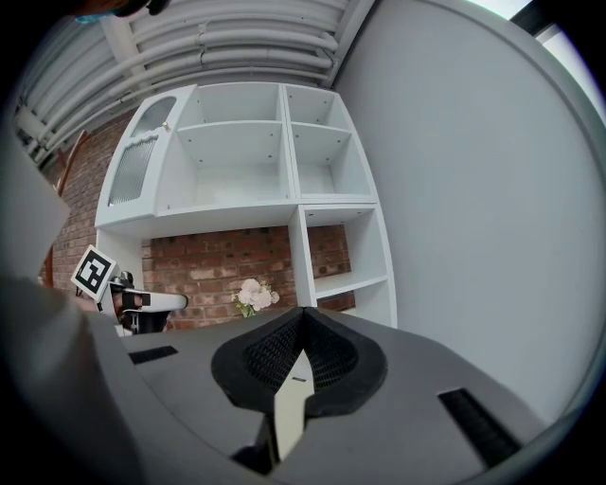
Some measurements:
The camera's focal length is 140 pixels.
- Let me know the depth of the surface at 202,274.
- 0.566 m
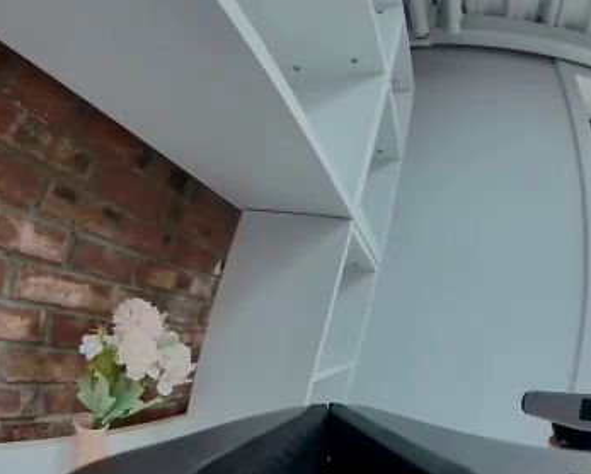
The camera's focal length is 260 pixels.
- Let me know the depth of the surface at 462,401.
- 0.624 m
